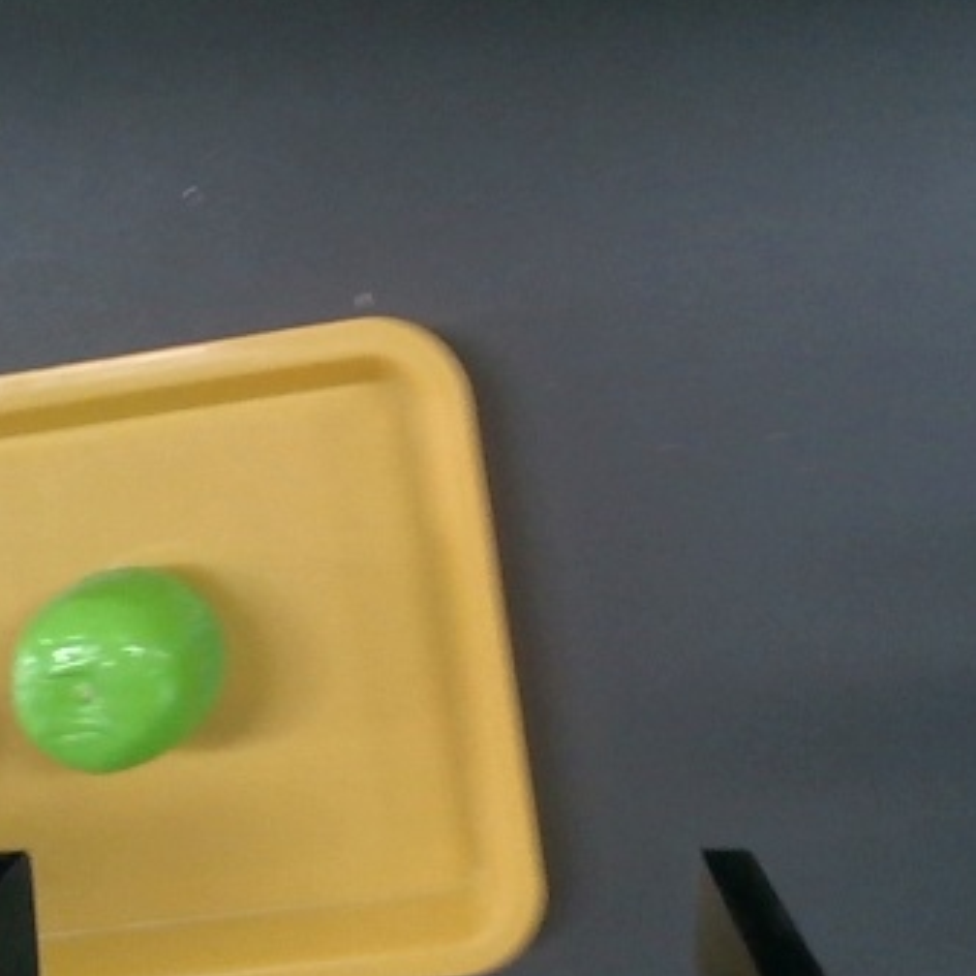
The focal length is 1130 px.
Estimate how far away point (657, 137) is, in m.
0.44
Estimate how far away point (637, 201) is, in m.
0.44
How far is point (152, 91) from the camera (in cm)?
44.1
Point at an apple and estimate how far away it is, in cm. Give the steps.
Location: (120, 672)
Opposite edges: (21, 728), (212, 613)
Span in pixels = sqrt((212 - 21)^2 + (728 - 613)^2) = 223 px
Actual span: about 8.1 cm
Distance from the camera = focal length * actual span / span in pixels = 1130 * 8.1 / 223 = 41.0 cm
